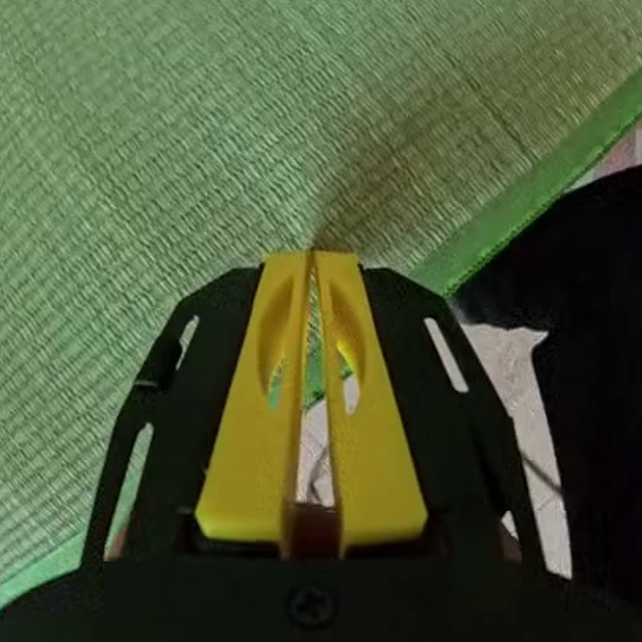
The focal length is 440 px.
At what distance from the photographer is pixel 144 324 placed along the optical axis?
15.9 centimetres

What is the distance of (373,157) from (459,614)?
0.490 ft

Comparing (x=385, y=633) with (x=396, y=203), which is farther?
(x=396, y=203)

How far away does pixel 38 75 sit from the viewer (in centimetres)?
14.3

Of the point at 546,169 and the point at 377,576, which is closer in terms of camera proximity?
the point at 377,576

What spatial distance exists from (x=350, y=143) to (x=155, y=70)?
8.3 centimetres

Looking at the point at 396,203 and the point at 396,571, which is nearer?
the point at 396,571

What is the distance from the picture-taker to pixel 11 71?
0.141 metres

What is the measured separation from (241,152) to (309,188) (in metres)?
0.029

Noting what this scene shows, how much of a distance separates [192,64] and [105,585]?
16.9 centimetres

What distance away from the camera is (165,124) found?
152 millimetres

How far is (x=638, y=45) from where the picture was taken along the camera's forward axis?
166mm

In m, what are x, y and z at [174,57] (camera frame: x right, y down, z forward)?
(-0.058, -0.102, 0.149)

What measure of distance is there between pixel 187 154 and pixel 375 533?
143 millimetres

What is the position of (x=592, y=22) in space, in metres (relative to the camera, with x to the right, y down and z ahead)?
(0.135, -0.141, 0.162)

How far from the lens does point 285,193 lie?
0.160 m

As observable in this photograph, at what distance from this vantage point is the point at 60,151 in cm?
14.8

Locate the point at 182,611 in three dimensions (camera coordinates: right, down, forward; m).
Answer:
(-0.018, 0.038, 0.050)

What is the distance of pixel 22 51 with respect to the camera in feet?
0.462

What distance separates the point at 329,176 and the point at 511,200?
0.249 feet

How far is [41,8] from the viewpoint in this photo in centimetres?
13.9
